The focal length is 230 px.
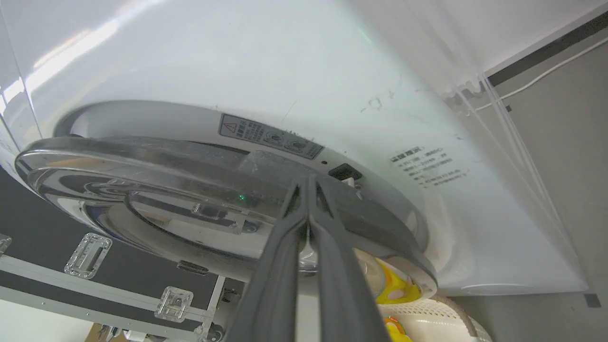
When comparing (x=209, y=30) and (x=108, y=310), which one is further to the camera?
(x=108, y=310)

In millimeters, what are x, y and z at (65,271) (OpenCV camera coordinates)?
(-642, 282, 600)

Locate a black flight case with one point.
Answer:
(95, 266)

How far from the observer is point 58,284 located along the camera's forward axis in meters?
0.598

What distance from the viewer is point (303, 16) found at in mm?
90

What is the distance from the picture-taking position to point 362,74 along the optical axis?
104 mm

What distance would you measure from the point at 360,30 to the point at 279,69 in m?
0.039

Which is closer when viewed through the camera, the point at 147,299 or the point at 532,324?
the point at 532,324

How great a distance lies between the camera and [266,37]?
0.321ft

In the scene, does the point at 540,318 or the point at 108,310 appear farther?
the point at 108,310

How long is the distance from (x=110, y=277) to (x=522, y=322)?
3.488 ft

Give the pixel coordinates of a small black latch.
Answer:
(344,172)

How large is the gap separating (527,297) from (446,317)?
14.8cm

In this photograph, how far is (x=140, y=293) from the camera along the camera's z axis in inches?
30.98

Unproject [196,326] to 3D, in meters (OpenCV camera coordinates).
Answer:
(-0.401, 0.601, 0.867)

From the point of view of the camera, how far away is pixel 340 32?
91 millimetres

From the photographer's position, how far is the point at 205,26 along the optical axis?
97mm

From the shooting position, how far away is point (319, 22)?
90mm
